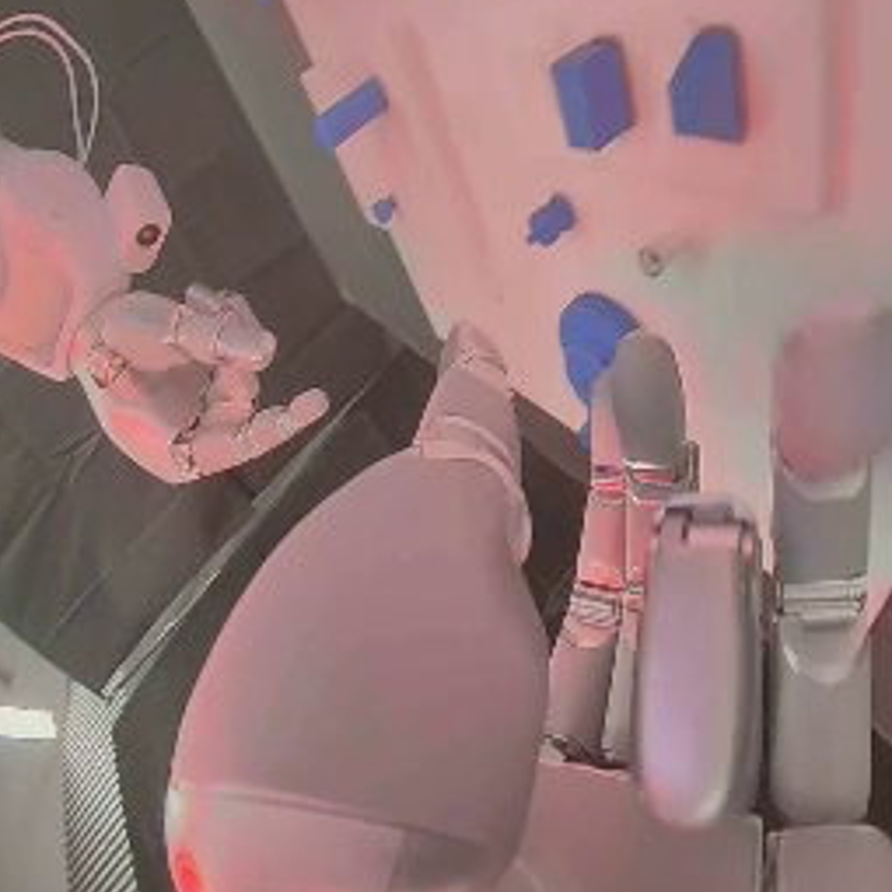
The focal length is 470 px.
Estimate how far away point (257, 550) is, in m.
1.145
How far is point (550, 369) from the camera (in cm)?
29.4
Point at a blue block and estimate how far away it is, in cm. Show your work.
Position in the image: (592, 99)
Endpoints: (583, 45), (603, 145)
Span in pixels = sqrt((603 - 583)**2 + (145 - 45)**2) = 102 px
True span ~ 2.4 cm
Depth = focal length * true span / span in pixels = 470 * 2.4 / 102 = 11.1 cm
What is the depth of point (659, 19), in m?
0.094
